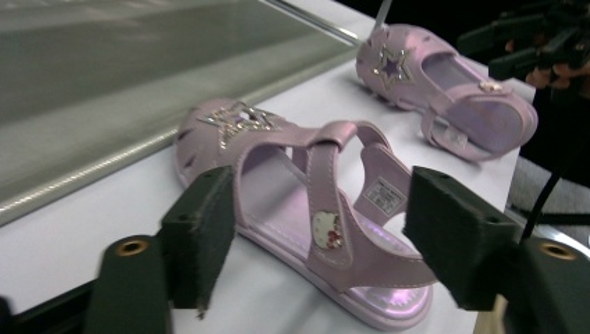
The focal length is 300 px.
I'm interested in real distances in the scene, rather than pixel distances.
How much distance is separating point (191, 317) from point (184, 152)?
87mm

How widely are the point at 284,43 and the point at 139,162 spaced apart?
23.6 centimetres

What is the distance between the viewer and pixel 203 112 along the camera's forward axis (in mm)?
177

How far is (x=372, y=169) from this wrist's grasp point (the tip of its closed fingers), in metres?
0.063

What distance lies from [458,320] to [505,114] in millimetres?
178

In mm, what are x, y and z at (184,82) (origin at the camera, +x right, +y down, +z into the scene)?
(-97, -74, 263)

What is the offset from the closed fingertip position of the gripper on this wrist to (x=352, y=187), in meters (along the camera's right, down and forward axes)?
(0.032, 0.007, 0.106)

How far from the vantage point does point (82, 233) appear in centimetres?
15.5

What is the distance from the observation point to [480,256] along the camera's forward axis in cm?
6.9

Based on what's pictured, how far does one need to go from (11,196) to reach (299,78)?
237 mm

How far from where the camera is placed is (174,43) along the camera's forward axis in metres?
0.306

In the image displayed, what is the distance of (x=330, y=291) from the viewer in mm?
154

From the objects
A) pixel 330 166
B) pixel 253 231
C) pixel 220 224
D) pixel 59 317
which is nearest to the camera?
pixel 59 317

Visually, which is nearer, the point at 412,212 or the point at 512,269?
the point at 512,269

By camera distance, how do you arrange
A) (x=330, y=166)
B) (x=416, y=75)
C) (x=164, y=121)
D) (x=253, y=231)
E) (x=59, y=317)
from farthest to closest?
1. (x=416, y=75)
2. (x=164, y=121)
3. (x=253, y=231)
4. (x=330, y=166)
5. (x=59, y=317)

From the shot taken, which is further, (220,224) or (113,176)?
(113,176)

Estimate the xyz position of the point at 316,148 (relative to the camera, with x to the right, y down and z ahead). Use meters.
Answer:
(0.009, -0.008, 0.131)

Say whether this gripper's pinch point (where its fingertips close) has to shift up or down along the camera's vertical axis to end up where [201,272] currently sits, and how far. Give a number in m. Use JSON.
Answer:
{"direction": "down", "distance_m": 0.017}

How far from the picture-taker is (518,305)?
0.063 meters

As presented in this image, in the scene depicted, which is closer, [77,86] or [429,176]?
[429,176]

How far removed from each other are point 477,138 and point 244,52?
249 millimetres

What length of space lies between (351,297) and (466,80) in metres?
0.224

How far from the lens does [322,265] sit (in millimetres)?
144

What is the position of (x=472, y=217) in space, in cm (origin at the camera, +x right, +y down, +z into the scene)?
(4.2, 1.2, 7.1)

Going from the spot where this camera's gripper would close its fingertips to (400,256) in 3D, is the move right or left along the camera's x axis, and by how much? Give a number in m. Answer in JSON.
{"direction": "right", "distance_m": 0.028}

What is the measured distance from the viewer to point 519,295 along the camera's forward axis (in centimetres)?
6.3

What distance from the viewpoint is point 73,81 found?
0.232 meters
